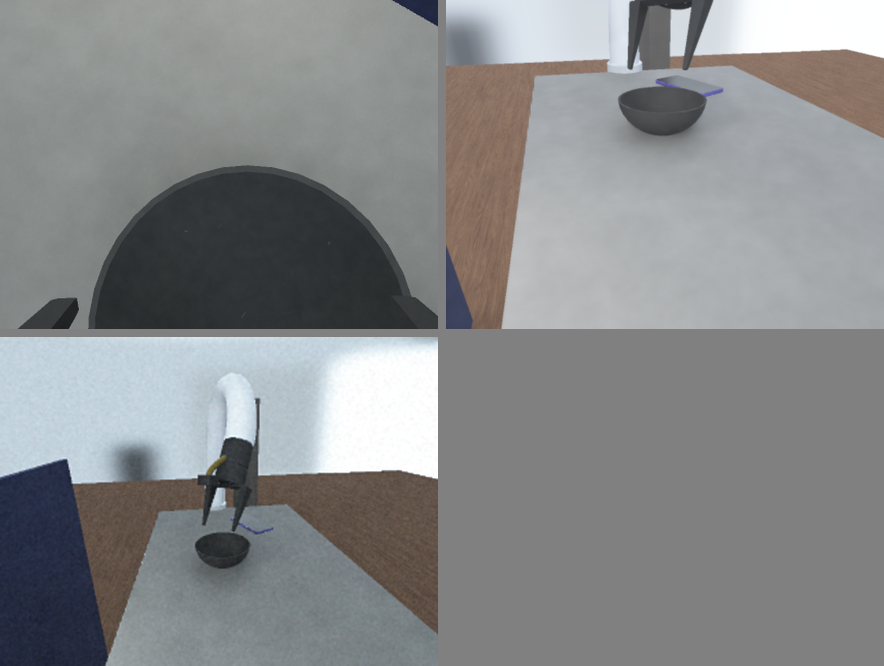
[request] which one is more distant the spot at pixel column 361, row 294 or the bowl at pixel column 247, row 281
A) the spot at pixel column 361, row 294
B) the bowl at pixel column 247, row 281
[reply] B)
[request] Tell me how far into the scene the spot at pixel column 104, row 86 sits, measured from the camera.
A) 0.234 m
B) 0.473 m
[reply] A)
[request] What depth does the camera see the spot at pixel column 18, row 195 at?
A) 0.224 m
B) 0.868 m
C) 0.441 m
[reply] A)
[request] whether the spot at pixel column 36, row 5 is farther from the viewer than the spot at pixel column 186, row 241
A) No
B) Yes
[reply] B)
